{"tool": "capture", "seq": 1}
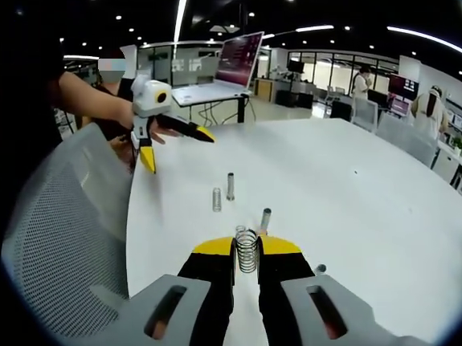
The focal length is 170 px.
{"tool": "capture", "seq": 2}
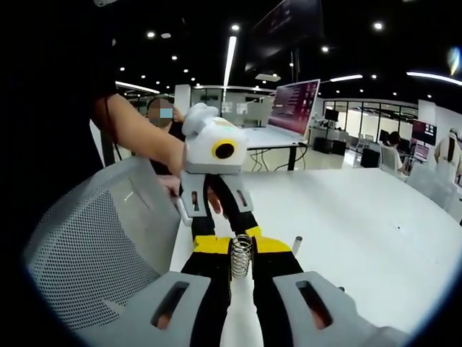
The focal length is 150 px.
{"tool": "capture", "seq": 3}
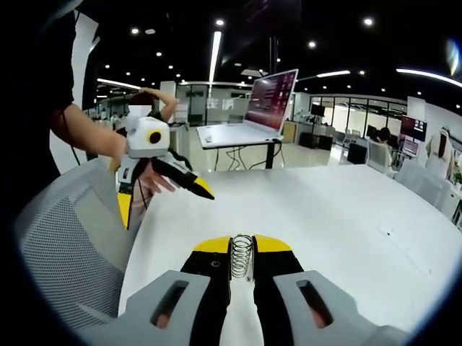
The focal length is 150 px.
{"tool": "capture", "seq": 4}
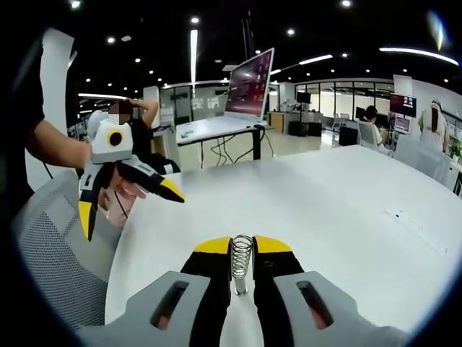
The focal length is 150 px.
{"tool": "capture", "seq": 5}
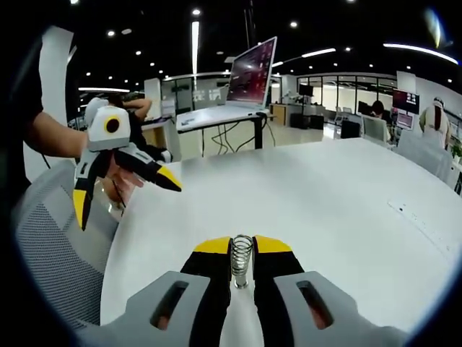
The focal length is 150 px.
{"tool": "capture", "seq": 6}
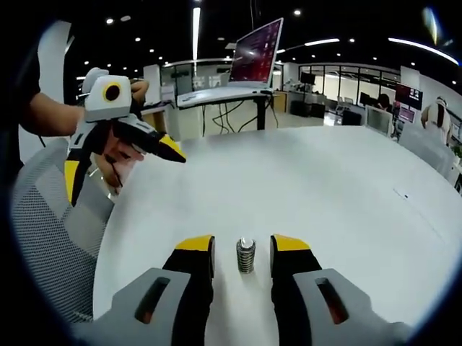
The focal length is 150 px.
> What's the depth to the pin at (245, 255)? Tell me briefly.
Close to 11.0 centimetres.
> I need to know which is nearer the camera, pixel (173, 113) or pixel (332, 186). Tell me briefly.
That's pixel (332, 186).
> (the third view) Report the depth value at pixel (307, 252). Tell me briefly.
I'd estimate 23.8 centimetres.
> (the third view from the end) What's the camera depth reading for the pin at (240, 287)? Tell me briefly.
13.9 centimetres, roughly.
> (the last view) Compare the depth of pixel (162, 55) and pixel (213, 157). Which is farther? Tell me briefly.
It's pixel (162, 55).
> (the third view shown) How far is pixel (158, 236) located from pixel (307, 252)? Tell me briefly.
About 29.2 centimetres, straight-line.
